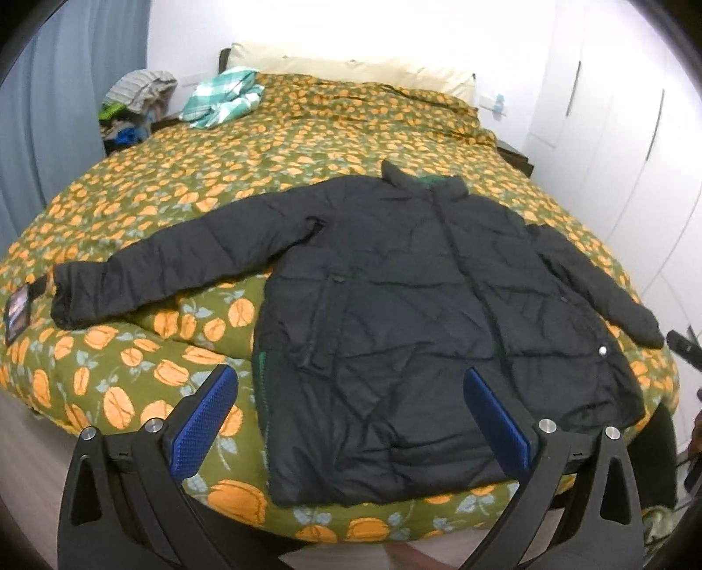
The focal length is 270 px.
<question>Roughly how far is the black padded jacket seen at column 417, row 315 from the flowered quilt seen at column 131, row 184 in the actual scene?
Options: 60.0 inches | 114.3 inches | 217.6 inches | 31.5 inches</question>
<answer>31.5 inches</answer>
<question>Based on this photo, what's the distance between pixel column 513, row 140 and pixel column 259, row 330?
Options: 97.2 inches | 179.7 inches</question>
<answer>97.2 inches</answer>
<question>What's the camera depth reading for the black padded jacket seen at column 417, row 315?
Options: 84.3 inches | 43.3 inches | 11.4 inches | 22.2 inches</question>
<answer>11.4 inches</answer>
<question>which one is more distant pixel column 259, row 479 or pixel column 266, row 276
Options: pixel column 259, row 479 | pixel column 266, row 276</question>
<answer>pixel column 266, row 276</answer>
